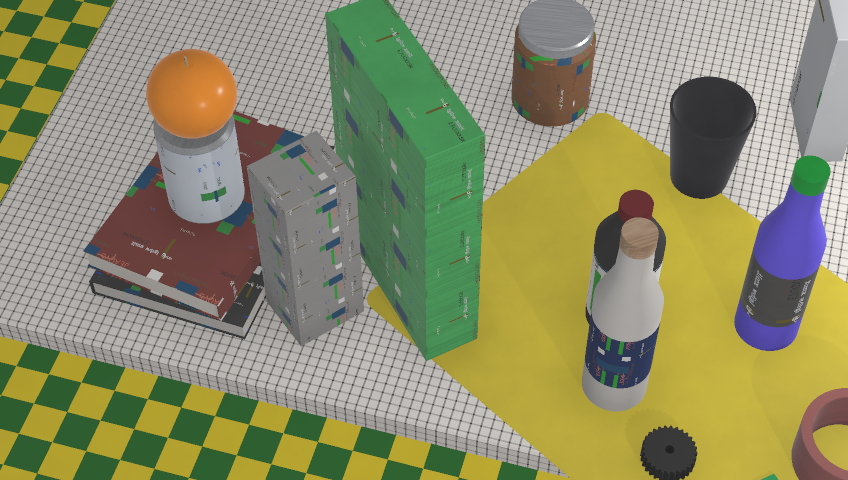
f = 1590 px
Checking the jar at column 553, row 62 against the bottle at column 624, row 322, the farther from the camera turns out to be the jar.
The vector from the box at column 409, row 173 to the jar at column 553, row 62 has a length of 33 cm.
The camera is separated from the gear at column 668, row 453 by 140 cm.
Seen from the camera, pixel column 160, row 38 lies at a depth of 174 cm.
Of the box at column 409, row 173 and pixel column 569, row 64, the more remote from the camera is pixel column 569, row 64.
